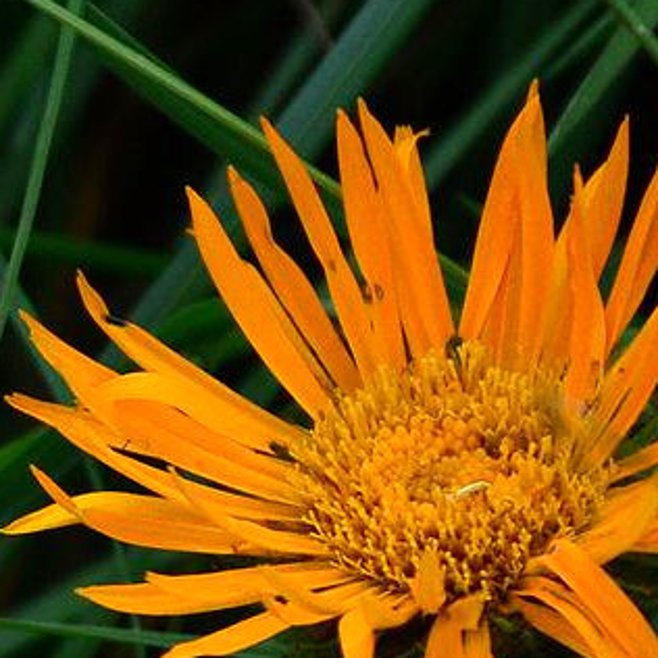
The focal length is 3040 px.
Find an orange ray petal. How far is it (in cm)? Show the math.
Position in the image: (121, 448)
Edge pixels: (7, 398), (298, 515)
Apparent span = sqrt((298 - 7)^2 + (515 - 398)^2) = 314 px
Physical span ≈ 2.3 cm
Depth = focal length * physical span / apparent span = 3040 * 2.3 / 314 = 22.3 cm
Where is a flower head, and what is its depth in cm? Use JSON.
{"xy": [425, 427], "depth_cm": 23.4}
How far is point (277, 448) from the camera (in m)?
0.24
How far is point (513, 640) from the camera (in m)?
0.22
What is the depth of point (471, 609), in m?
0.21
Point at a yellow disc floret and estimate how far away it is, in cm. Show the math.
Position in the image: (446, 475)
Edge pixels: (307, 490), (596, 469)
Apparent span = sqrt((596 - 307)^2 + (490 - 469)^2) = 290 px
Physical span ≈ 2.2 cm
Depth = focal length * physical span / apparent span = 3040 * 2.2 / 290 = 23.1 cm
